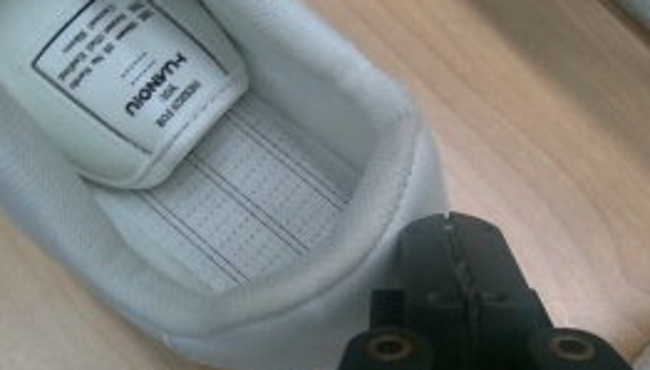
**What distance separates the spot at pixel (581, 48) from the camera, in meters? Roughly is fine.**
0.20 m

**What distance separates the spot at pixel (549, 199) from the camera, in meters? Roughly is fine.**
0.19 m

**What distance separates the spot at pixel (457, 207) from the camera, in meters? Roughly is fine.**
0.19 m

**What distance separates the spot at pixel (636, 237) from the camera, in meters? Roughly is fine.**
0.18 m

